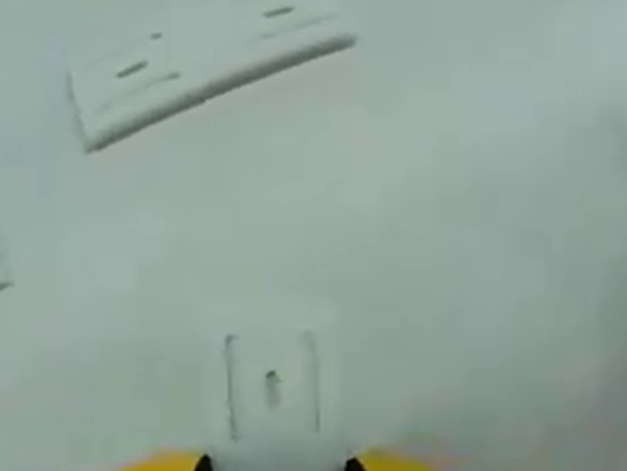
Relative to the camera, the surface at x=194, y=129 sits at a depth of 6.1 inches.
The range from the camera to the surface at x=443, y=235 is 6.0 inches.
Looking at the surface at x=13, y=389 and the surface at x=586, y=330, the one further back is the surface at x=586, y=330.
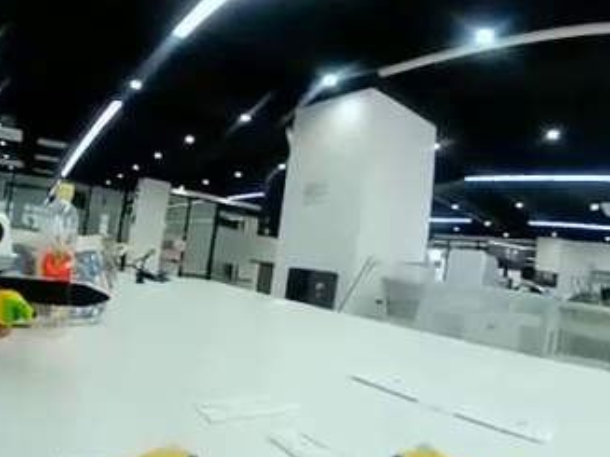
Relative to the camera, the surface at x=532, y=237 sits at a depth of 214.2 inches.
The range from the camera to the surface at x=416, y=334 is 42.9 inches.
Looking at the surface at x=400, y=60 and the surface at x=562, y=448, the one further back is the surface at x=400, y=60.
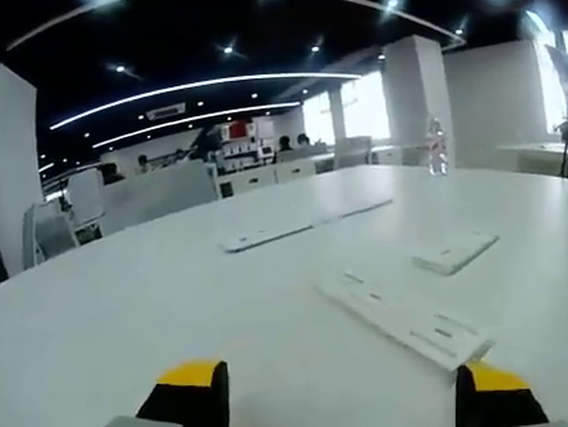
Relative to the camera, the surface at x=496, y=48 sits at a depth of 119.7 inches.
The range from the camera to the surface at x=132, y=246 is 21.9 inches.
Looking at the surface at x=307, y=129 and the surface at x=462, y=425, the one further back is the surface at x=307, y=129.
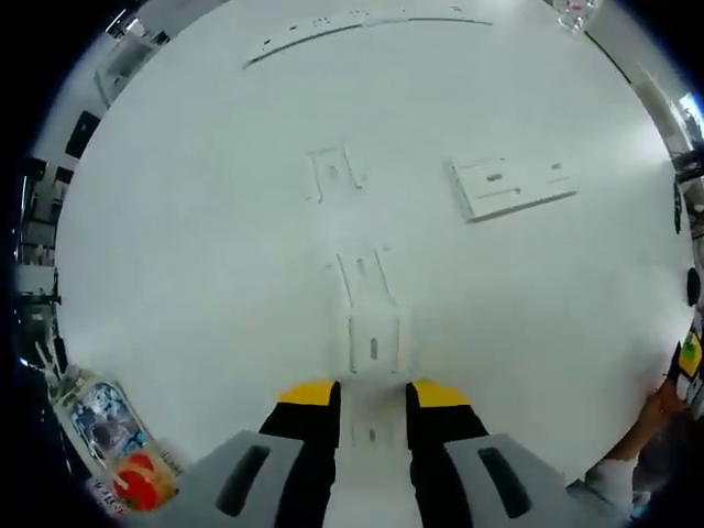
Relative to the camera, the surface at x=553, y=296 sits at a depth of 5.3 inches.
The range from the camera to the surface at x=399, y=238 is 5.8 inches.
